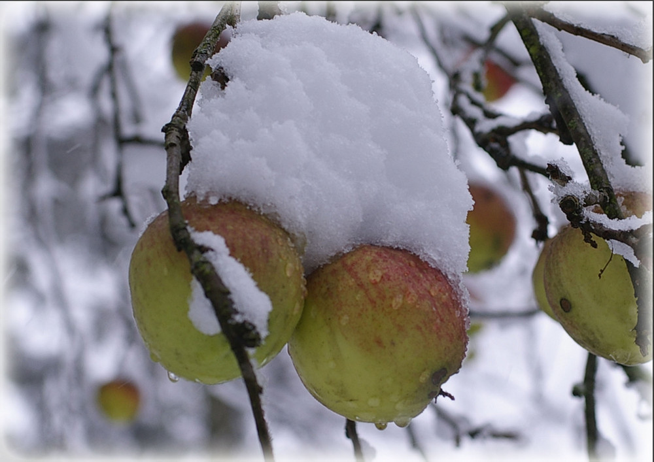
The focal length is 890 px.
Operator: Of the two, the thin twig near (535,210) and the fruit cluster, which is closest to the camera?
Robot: The fruit cluster.
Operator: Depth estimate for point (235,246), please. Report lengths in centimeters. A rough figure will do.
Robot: 34 cm.
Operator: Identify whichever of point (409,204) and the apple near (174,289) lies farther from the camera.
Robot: Point (409,204).
